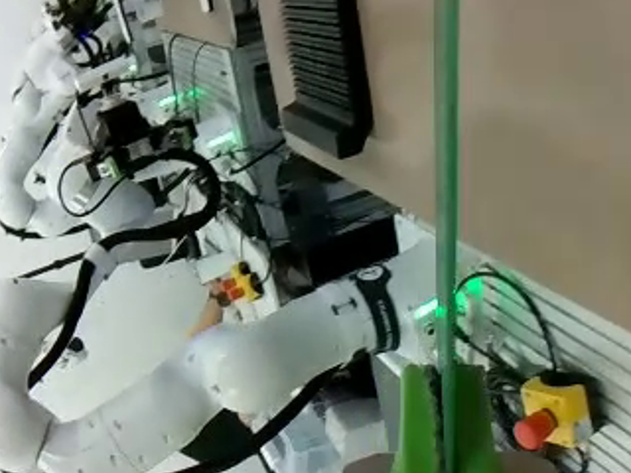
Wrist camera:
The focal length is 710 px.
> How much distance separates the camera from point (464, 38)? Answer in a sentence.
The estimated depth of point (464, 38) from the camera is 56.1 cm.
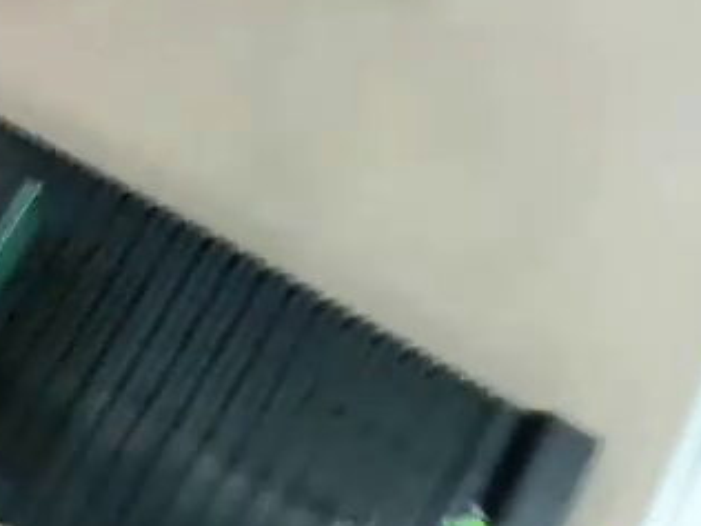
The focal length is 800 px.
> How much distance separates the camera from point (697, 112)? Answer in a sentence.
The estimated depth of point (697, 112) from the camera is 48.2 cm.
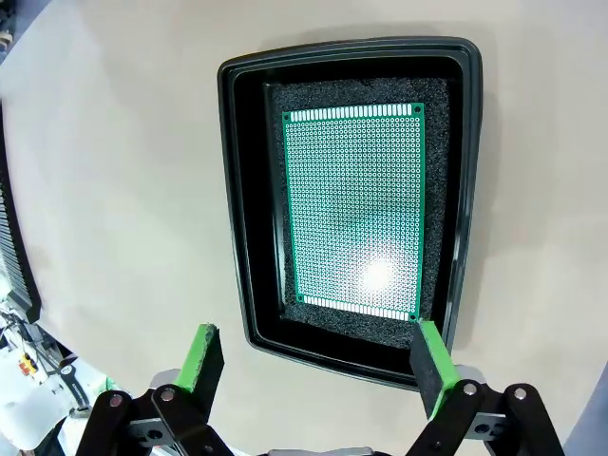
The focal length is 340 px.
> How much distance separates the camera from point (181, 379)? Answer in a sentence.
The estimated depth of point (181, 379) from the camera is 10.2 cm.
